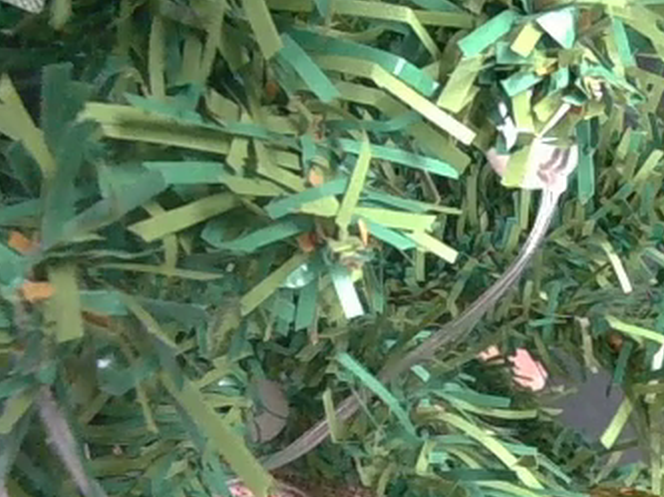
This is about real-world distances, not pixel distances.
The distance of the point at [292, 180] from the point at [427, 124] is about 1.6cm.
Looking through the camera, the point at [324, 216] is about 7.5cm away.
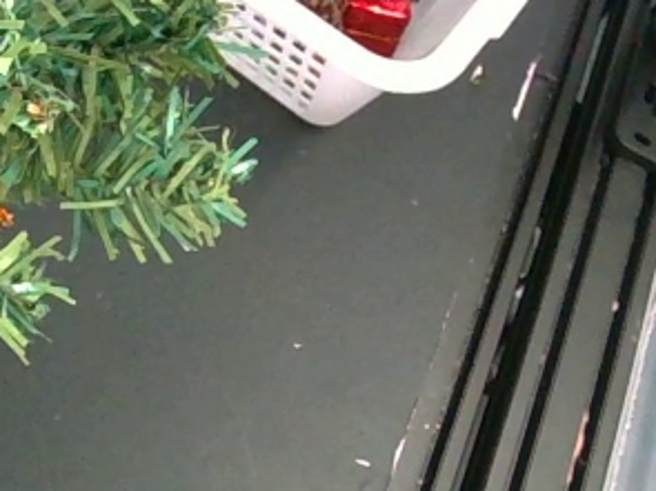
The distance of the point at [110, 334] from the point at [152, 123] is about 19.5cm.
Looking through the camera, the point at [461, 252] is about 46.6cm away.
